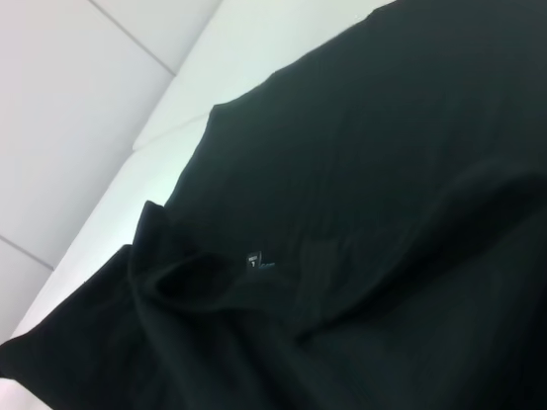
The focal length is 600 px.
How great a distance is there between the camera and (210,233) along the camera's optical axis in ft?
1.69

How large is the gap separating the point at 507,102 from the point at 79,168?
76.0 centimetres

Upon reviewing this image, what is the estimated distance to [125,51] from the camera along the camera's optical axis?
40.31 inches

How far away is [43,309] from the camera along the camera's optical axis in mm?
788

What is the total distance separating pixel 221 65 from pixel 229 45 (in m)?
0.05

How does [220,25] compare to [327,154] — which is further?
[220,25]

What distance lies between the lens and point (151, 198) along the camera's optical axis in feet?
2.42

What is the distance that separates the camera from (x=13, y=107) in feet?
2.99

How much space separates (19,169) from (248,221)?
0.56 meters

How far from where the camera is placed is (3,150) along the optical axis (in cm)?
90.0

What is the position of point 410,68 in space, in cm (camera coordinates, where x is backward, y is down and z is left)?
(-45.2, -10.3, -10.3)

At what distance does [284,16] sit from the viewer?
78.9 cm

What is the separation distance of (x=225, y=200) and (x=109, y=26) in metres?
0.61

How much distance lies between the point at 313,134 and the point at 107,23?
2.120ft

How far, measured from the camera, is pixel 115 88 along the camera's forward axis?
1009 millimetres

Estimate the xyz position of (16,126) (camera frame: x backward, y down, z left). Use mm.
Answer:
(-912, -117, 386)

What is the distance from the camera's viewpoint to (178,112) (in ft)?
2.94

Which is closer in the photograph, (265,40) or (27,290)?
(265,40)

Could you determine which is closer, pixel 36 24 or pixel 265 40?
pixel 265 40

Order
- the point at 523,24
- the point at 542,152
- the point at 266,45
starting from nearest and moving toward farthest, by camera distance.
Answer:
the point at 542,152
the point at 523,24
the point at 266,45

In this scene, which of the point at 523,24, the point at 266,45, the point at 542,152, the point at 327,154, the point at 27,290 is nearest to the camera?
the point at 542,152

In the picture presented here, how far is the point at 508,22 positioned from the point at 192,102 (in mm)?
548

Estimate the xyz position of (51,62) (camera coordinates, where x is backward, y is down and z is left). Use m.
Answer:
(-0.948, -0.223, 0.346)
